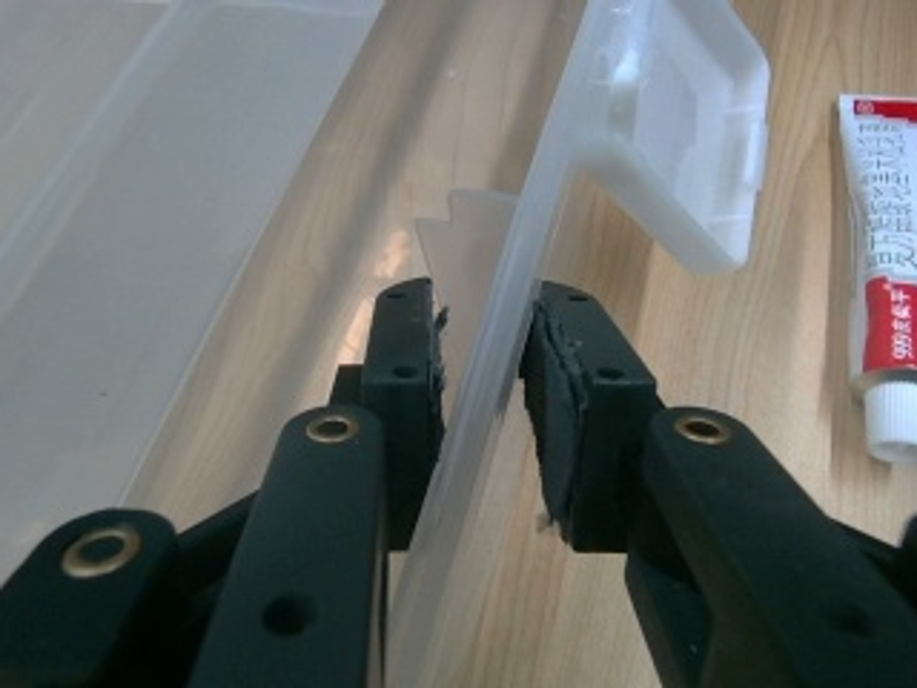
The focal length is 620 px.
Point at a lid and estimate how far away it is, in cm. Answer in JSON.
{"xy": [901, 402], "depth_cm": 15.0}
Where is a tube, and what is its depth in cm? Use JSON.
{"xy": [895, 130], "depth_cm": 19.4}
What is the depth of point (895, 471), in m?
0.159
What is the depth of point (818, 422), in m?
0.168
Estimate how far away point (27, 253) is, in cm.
22.5
